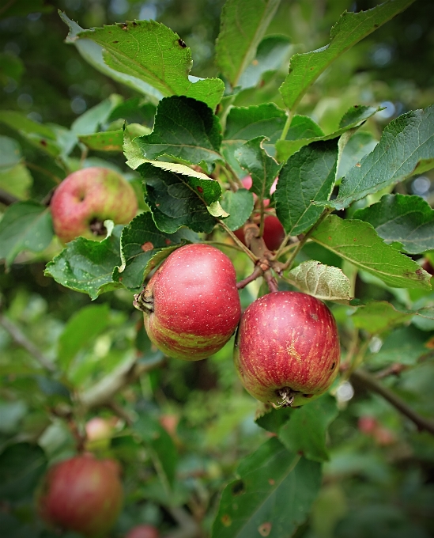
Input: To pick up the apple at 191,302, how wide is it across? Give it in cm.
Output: Roughly 6.1 centimeters.
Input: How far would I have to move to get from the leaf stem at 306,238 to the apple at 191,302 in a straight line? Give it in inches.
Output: It comes to 3.1 inches.
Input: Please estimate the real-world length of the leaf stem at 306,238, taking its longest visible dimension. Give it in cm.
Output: 4.5 centimeters end to end.
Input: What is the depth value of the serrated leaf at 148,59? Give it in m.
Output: 0.358 meters, roughly.
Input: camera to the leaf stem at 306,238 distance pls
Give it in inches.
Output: Looks like 14.6 inches.
